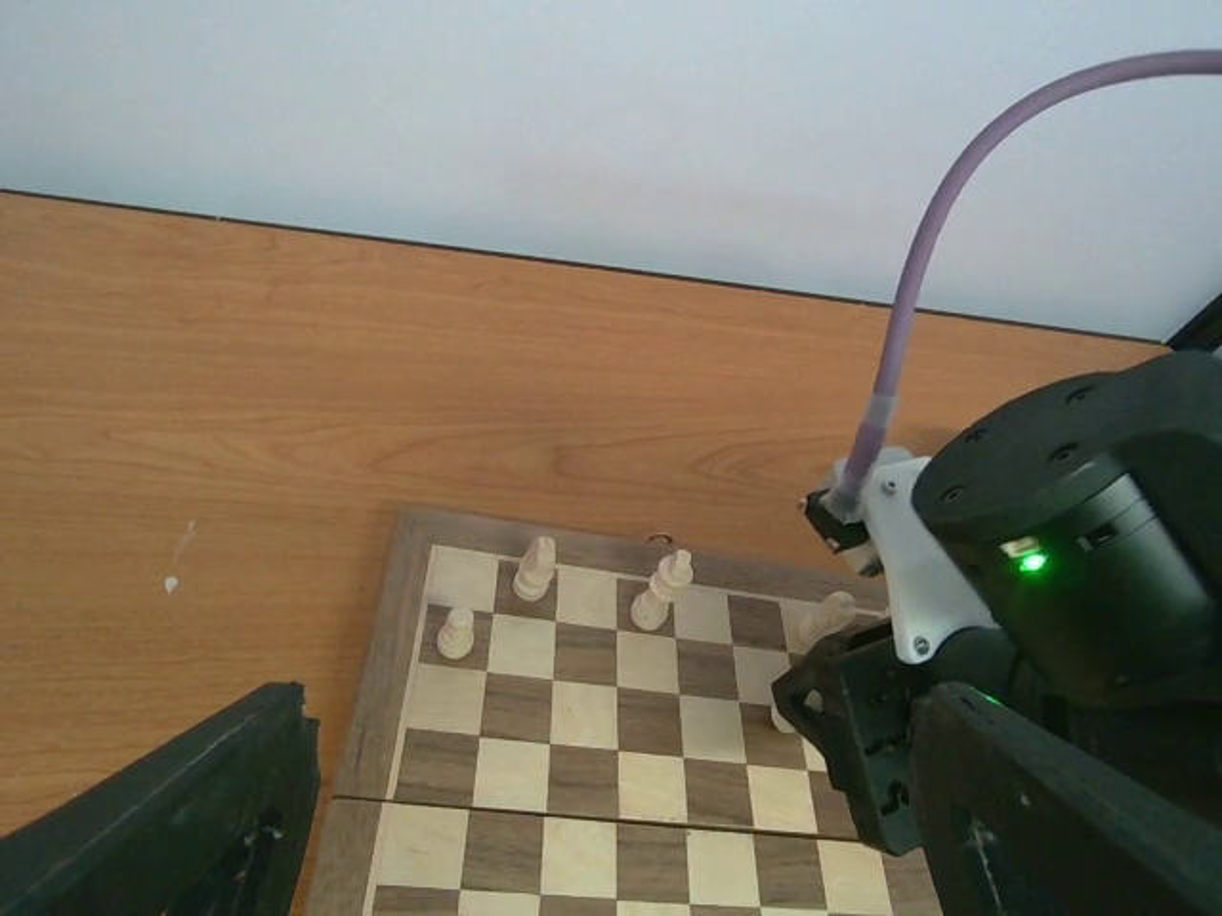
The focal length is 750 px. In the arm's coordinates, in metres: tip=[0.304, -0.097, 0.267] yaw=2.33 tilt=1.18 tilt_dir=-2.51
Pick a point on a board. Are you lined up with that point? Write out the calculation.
Board: pixel (592, 764)
Spot straight below the gripper: below the picture
Gap right in the picture ≈ 0.057 m
Gap up in the picture ≈ 0.080 m
Picture right, in the arm's axes = (cos(yaw), sin(yaw)) = (cos(2.33), sin(2.33)) = (-0.688, 0.725)
Picture up, in the arm's axes = (-sin(yaw), cos(yaw)) = (-0.725, -0.688)
Move = gap right × picture right + gap up × picture up = 0.057 × (-0.688, 0.725) + 0.080 × (-0.725, -0.688) = (-0.097, -0.014) m
Goal = tip + move = (0.304, -0.097) + (-0.097, -0.014) = (0.207, -0.111) m
Distance to move = √((-0.097)² + (-0.014)²) = 0.098 m
Lined up (within 0.02 m)? 0.098 ≥ 0.02, so no
